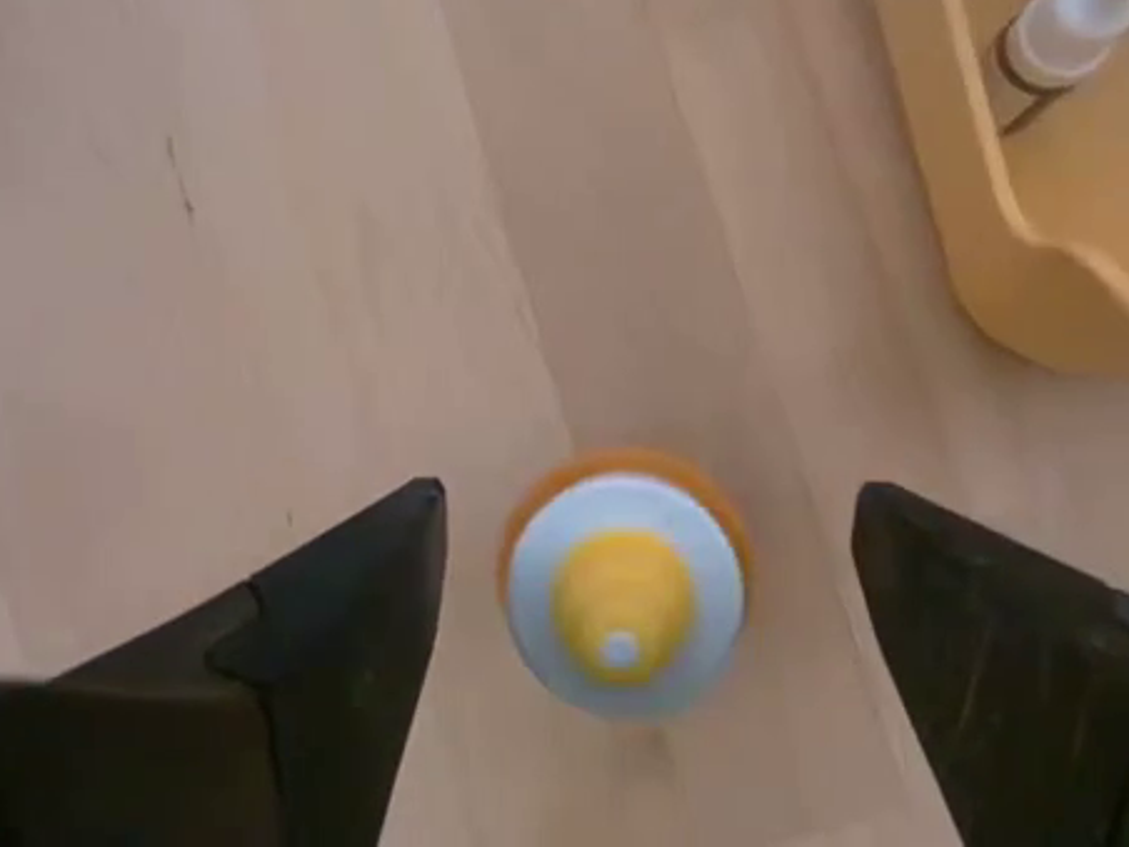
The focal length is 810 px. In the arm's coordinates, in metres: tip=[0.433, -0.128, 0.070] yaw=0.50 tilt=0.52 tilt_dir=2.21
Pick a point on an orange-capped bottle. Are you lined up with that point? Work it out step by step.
Orange-capped bottle: pixel (623, 590)
Going straight down, the gripper lands at: (662, 526)
Error right in the image ≈ -0.004 m
Error up in the image ≈ -0.006 m
Image right, in the arm's axes = (cos(yaw), sin(yaw)) = (cos(0.50), sin(0.50)) = (0.878, 0.479)
Image up, in the arm's axes = (-sin(yaw), cos(yaw)) = (-0.479, 0.878)
Move = error right * image right + error up * image up = -0.004 * (0.878, 0.479) + (-0.006) * (-0.479, 0.878) = (-0.001, -0.007) m
Target = tip + move = (0.433, -0.128) + (-0.001, -0.007) = (0.432, -0.135) m
Distance to move = sqrt((-0.001)^2 + (-0.007)^2) = 0.007 m
Lined up (within 0.02 m)? 0.007 < 0.02, so yes
